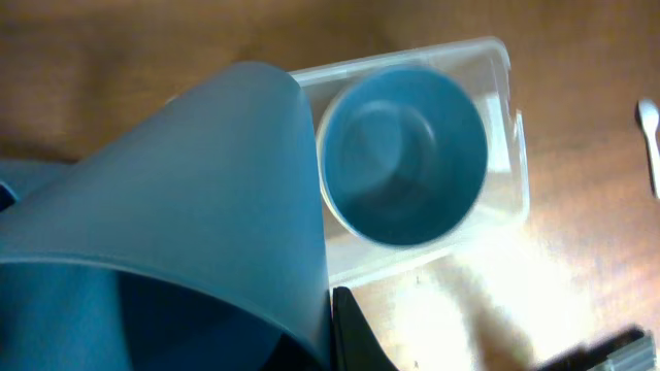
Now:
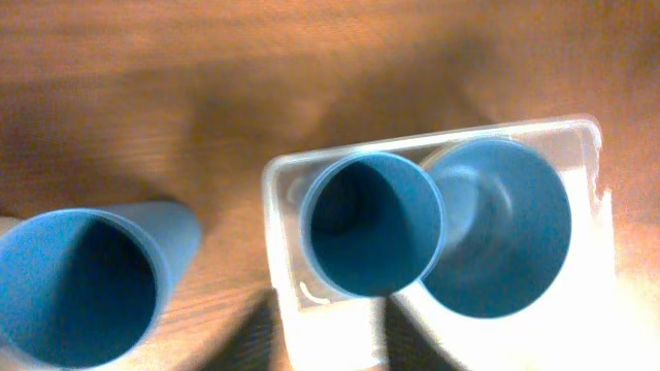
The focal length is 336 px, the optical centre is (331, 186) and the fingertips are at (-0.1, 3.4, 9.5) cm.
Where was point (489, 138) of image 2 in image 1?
[399, 65]
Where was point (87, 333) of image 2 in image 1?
out of view
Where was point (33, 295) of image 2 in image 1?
out of view
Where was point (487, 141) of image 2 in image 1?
[396, 68]
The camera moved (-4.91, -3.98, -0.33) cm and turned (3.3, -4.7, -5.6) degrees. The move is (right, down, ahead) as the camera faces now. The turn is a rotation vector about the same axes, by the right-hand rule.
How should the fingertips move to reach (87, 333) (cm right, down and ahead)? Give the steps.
In image 1: out of view, so can't triangulate
Estimated depth ~ 21.0 cm
Right of the camera ~ -15.4 cm
Down from the camera ~ 9.4 cm
From the fingertips = (right, down, depth) - fingertips = (-15.4, 9.4, 21.0) - (-0.1, 3.4, 9.5) = (-15.3, 6.0, 11.5) cm
Would closing now pinch that exact spot? no
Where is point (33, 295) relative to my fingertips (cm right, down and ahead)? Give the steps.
In image 1: out of view, so can't triangulate
Estimated depth ~ 19.9 cm
Right of the camera ~ -17.9 cm
Down from the camera ~ 6.6 cm
From the fingertips = (right, down, depth) - fingertips = (-17.9, 6.6, 19.9) - (-0.1, 3.4, 9.5) = (-17.8, 3.2, 10.4) cm
Would closing now pinch that exact spot? no
